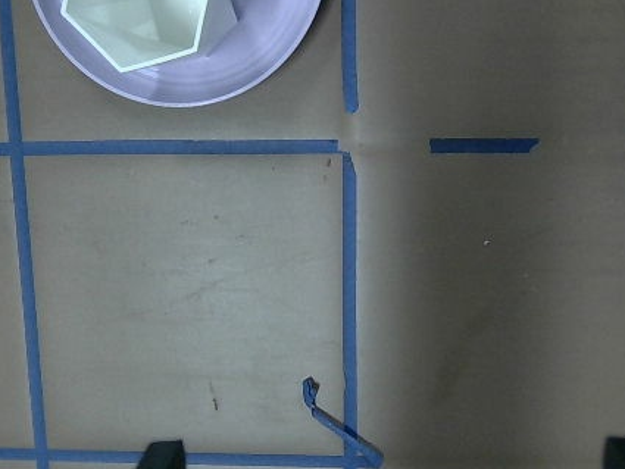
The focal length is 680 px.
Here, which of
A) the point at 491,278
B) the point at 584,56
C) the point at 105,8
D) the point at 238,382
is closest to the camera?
the point at 105,8

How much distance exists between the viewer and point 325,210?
484 millimetres

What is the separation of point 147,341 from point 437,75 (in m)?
0.288

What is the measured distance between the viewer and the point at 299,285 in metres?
0.499

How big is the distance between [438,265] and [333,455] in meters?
0.168

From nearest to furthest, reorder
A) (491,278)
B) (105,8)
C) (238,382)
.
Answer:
1. (105,8)
2. (491,278)
3. (238,382)

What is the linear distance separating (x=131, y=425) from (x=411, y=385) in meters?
0.216

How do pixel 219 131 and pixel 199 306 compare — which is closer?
pixel 219 131

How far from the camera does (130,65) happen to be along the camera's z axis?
0.413 meters

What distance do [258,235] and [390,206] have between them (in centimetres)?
9.8

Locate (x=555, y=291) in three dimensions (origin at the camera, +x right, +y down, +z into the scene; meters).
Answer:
(0.173, 0.041, 0.480)

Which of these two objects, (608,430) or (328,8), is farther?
(608,430)

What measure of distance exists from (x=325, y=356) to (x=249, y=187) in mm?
137

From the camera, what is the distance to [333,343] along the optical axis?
0.506 m

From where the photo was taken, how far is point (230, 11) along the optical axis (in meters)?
0.447

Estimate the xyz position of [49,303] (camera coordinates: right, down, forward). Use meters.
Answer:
(-0.196, 0.051, 0.522)

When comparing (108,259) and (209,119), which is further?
(108,259)

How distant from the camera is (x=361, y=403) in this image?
1.688ft

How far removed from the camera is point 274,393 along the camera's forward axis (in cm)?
52.0

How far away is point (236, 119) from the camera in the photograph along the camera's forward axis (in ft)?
1.563

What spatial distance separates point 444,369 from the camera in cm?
50.2

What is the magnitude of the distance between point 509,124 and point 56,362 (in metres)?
0.378

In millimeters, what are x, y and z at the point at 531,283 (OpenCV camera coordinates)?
(156, 35, 480)
